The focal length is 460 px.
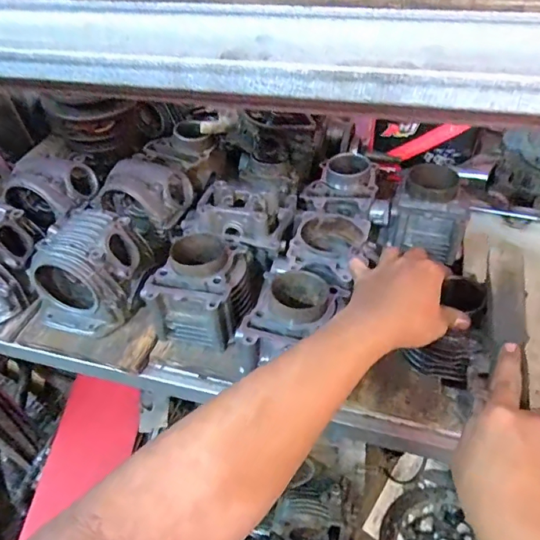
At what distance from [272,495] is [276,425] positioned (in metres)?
0.05

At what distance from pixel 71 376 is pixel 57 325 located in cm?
63.8

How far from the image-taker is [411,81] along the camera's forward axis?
205 mm

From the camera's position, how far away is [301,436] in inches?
13.12

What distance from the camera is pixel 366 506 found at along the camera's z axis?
94.2 cm

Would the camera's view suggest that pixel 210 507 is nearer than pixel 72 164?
Yes

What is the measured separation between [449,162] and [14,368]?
986mm

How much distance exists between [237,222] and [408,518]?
0.72 m

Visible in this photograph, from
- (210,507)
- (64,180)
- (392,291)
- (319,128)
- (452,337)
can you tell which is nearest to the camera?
(210,507)

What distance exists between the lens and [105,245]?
0.53 m

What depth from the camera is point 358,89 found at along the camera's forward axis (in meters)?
0.21

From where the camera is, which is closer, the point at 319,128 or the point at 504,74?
the point at 504,74

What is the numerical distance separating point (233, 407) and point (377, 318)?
0.14 meters

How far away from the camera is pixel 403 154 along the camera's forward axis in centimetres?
75.2

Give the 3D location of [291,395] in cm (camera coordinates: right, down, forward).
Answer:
(1.6, 9.1, 33.2)

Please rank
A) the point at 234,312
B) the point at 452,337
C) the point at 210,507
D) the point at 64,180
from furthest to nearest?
the point at 64,180
the point at 234,312
the point at 452,337
the point at 210,507

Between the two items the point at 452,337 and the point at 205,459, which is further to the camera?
the point at 452,337

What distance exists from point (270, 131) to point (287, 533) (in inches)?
25.53

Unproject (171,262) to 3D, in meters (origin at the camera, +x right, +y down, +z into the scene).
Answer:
(-0.116, -0.009, 0.540)

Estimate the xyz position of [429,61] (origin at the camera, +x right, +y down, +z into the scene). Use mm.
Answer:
(70, -92, 202)

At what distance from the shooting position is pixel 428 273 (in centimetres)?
41.8

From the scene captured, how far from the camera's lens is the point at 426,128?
723 mm

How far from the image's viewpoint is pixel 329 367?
1.139 ft
